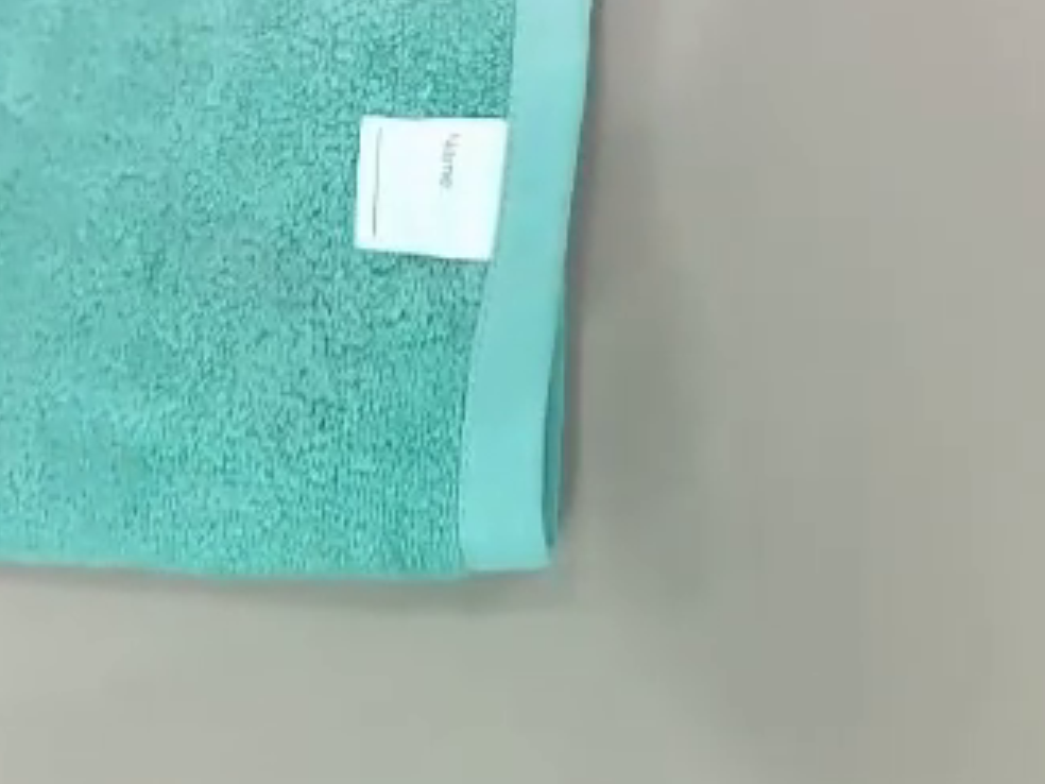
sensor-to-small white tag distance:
25.3 cm
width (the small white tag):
3.3 cm
